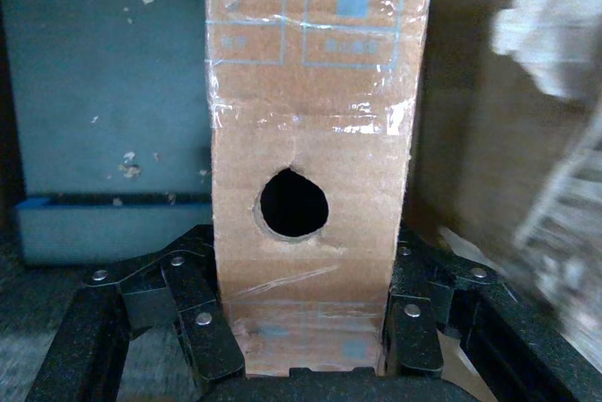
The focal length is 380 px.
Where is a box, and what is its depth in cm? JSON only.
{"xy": [316, 42], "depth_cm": 8.9}
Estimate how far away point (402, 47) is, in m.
0.089
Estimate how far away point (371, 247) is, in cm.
10.5
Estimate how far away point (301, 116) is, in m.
0.094
